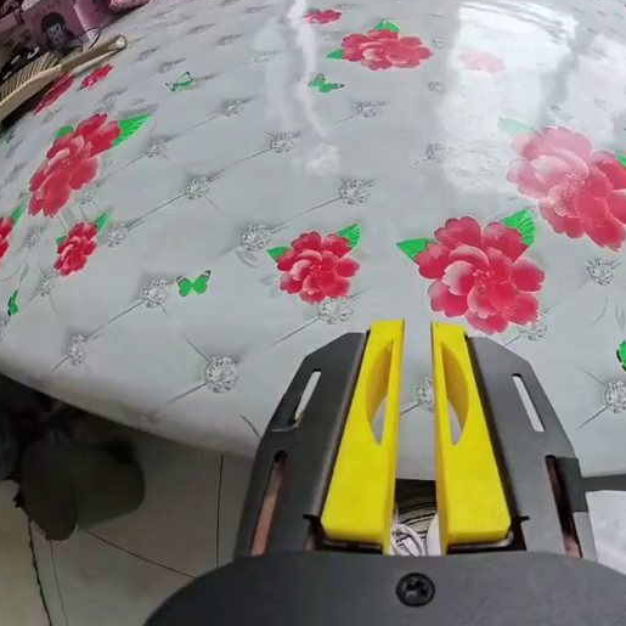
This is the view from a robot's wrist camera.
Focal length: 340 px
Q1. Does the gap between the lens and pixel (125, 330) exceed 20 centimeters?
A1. yes

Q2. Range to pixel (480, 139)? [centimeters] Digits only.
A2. 30.6

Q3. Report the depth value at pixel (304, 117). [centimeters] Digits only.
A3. 35.9

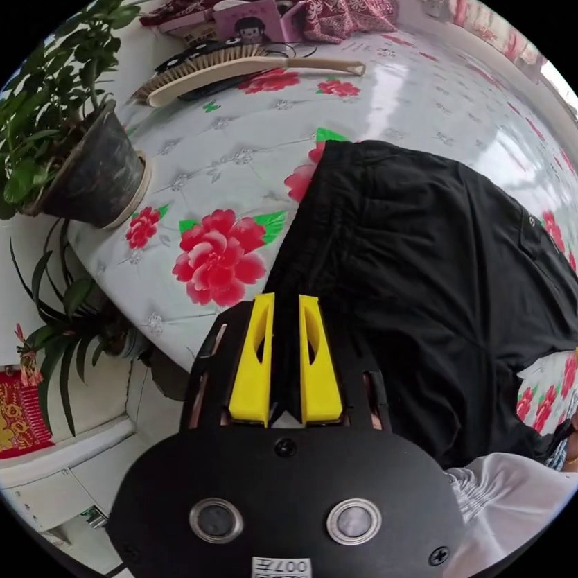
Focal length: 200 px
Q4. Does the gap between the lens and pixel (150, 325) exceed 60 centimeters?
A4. no

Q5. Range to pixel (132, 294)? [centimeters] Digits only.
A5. 24.9

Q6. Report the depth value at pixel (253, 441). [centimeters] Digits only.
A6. 4.5

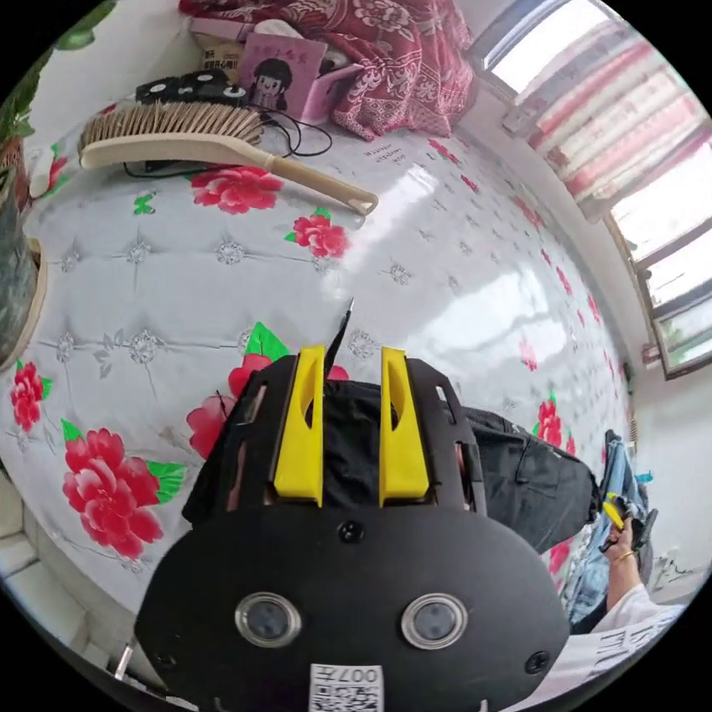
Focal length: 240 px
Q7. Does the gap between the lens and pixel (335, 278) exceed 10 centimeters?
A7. yes

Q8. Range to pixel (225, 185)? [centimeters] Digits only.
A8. 25.7

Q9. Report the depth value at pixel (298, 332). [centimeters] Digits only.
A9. 25.1

